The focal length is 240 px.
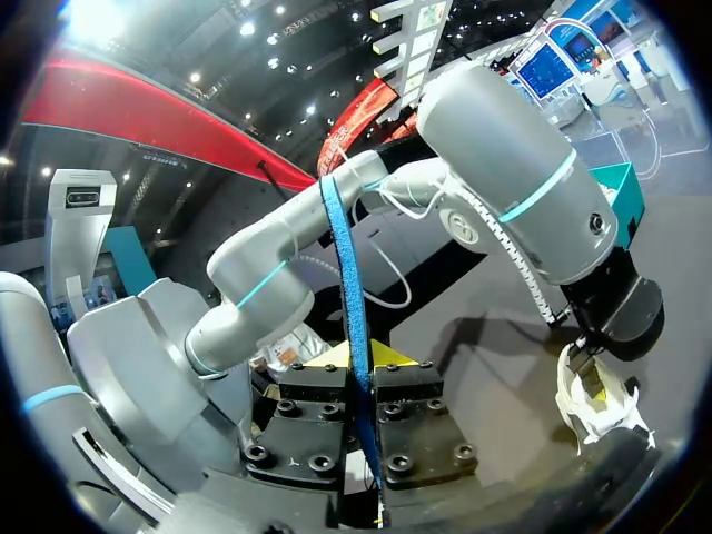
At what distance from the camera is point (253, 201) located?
249.77 inches

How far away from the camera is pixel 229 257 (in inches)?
13.38

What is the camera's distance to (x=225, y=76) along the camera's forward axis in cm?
329.8

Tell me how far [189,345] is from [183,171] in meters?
6.234

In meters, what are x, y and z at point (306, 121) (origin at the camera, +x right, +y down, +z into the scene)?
(-1.532, -3.965, 6.015)

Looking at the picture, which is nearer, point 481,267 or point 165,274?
point 481,267

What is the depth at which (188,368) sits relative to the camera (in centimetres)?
32.7

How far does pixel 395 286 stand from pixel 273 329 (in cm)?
241.7

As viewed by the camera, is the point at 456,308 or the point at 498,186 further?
the point at 456,308

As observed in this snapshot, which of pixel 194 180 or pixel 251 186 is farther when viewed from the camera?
pixel 251 186

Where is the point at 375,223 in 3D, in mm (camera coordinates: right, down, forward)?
(185, -371, 2572)

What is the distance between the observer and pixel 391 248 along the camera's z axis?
261.1 centimetres

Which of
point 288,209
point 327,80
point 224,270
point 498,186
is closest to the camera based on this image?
point 498,186

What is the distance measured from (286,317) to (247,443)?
394 mm

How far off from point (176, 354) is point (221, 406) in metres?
0.155

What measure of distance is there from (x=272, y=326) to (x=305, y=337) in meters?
0.919

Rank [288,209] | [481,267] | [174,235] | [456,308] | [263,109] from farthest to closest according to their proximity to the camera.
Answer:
[174,235] → [263,109] → [481,267] → [456,308] → [288,209]

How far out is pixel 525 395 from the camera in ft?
0.990

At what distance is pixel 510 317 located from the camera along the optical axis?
0.526m

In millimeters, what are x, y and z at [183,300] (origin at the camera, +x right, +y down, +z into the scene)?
(-412, 104, 435)

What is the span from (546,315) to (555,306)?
1.331 feet

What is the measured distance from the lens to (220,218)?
6114mm

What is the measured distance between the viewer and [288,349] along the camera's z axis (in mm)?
1103
